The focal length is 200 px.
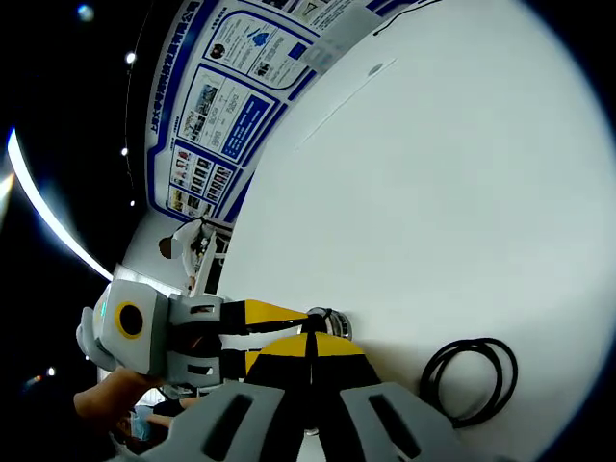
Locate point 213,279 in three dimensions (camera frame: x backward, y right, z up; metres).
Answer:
(-1.842, -0.988, -0.404)

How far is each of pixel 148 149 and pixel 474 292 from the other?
3.659 metres

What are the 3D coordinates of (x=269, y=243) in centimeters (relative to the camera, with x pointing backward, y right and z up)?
(-34.3, -7.4, -0.8)

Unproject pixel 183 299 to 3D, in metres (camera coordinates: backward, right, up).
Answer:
(-0.148, -0.113, -0.053)

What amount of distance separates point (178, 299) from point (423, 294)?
18.9cm

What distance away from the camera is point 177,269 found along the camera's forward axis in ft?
11.229

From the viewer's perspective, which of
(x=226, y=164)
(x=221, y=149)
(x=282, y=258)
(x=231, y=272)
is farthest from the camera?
(x=226, y=164)

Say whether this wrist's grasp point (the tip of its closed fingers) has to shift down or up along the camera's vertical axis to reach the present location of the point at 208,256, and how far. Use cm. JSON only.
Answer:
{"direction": "down", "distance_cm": 10.3}

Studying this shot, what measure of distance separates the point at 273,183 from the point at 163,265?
13.405ft

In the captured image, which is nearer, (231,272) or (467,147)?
(467,147)

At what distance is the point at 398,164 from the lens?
0.153m

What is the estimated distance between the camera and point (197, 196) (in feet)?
10.394

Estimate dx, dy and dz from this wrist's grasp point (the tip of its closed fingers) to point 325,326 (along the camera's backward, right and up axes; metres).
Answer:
(-0.001, 0.005, 0.004)

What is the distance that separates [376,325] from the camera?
11.6cm

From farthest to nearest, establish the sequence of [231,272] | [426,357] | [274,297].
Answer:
[231,272]
[274,297]
[426,357]

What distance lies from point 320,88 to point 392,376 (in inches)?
30.91

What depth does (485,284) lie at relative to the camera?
2.76 inches

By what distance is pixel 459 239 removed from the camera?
91mm

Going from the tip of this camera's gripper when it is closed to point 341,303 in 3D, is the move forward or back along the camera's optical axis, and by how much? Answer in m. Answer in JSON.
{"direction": "forward", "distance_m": 0.025}

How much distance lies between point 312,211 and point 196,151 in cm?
289.8

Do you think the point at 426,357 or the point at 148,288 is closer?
the point at 426,357

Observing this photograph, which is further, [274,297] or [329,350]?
[274,297]

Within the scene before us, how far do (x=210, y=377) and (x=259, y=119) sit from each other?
2.452m

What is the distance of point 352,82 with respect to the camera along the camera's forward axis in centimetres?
34.3

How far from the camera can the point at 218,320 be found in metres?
0.137

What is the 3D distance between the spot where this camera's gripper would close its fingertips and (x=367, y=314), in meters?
0.035

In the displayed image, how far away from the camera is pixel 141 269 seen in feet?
9.874
